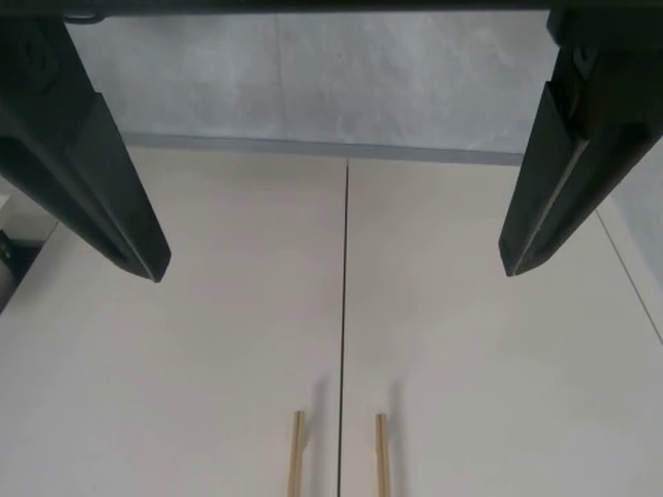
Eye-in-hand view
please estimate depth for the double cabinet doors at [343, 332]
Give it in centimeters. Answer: 52.1cm
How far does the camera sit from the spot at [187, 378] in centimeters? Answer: 47.9cm
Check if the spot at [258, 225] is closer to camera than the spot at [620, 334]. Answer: no
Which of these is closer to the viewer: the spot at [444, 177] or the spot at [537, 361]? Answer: the spot at [537, 361]
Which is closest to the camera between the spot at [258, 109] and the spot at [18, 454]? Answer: the spot at [18, 454]
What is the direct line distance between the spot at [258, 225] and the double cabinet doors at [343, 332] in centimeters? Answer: 20.2cm
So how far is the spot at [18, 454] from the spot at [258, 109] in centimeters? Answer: 59.8cm
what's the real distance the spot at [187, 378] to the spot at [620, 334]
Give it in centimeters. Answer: 50.8cm
